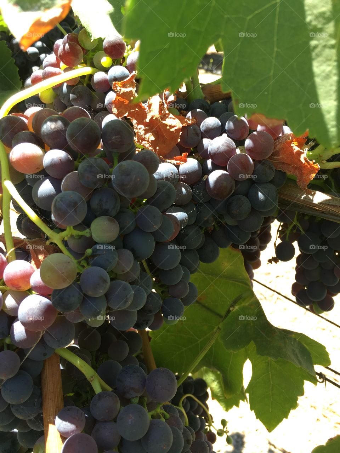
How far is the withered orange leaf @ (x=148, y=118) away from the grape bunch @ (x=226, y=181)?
roughly 1.8 inches

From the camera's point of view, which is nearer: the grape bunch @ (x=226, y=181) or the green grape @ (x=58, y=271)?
the green grape

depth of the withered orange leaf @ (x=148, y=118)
roughly 11.7 inches

